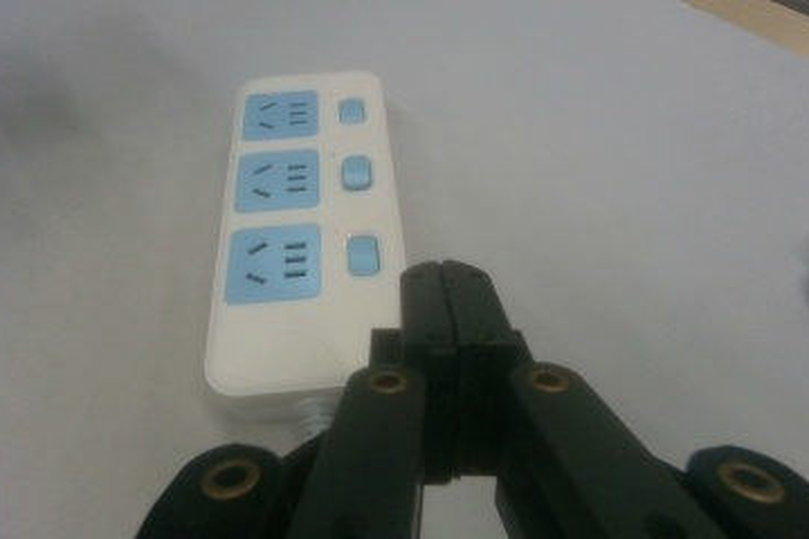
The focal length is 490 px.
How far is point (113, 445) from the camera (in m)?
0.17
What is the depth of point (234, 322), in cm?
16.8
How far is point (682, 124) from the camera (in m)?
0.27
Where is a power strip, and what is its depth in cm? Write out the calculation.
Pixel: (308, 263)
Edge pixels: (221, 236), (402, 257)
Size in pixels = √((402 − 221)² + (257 − 236)²) = 182 px
Real size ≈ 7.0 cm
Depth = focal length × real size ÷ size in pixels = 490 × 7.0 ÷ 182 = 18.8 cm
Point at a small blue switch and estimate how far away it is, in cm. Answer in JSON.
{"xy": [356, 167], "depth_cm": 20.6}
